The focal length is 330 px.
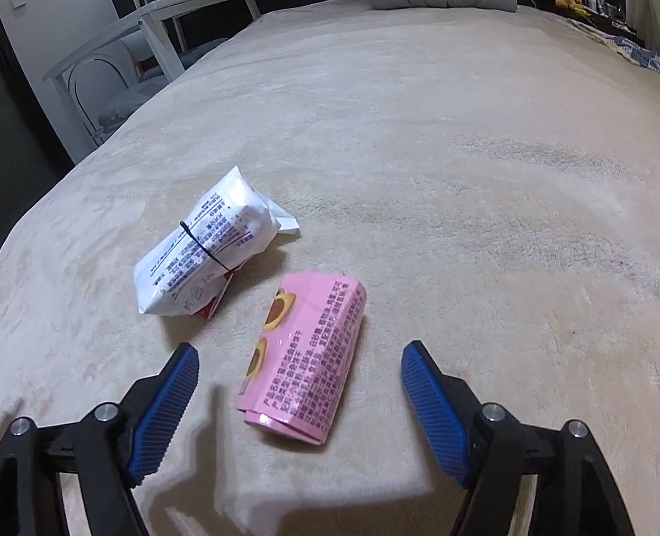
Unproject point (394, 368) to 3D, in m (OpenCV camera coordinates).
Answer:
(0.027, 0.040, 0.127)

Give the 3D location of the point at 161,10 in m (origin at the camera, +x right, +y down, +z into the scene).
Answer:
(-0.470, -0.766, 0.635)

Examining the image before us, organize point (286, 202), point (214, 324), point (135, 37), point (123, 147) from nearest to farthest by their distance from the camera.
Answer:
point (214, 324) < point (286, 202) < point (123, 147) < point (135, 37)

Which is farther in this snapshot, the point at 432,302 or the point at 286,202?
the point at 286,202

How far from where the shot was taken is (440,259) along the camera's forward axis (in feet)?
0.50

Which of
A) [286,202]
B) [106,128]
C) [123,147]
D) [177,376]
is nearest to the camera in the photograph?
[177,376]

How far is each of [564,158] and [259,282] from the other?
0.23 meters

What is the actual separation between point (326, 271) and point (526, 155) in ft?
0.54

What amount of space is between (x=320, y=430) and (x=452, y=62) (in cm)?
41.8

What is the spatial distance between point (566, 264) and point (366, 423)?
0.13m

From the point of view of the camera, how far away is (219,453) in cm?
11.4

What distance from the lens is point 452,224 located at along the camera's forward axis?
0.536 ft

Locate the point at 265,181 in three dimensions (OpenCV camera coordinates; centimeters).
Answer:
(-4.3, -5.9, 21.1)

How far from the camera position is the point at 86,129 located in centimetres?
93.8

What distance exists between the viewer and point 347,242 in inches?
6.65

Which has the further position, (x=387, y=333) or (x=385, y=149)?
(x=385, y=149)

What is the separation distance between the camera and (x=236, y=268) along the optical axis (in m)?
0.15

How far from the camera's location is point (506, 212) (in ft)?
0.53

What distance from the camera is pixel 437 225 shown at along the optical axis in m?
0.17

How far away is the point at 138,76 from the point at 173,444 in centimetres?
179.8

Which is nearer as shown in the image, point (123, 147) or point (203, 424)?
point (203, 424)

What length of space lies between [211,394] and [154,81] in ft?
4.57

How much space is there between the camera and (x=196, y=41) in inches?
56.64
